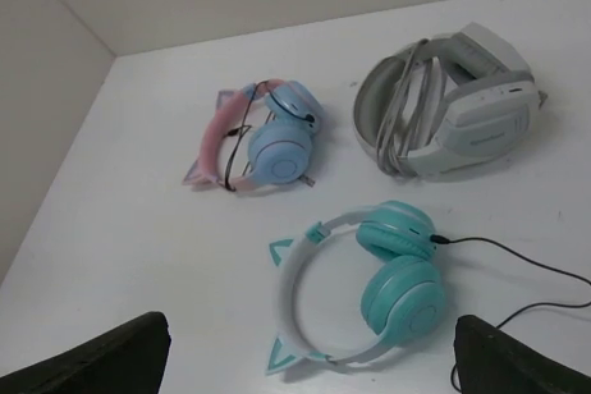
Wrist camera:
jaw tip to the headphones seen at column 403, row 302 distance: 33.7 centimeters.
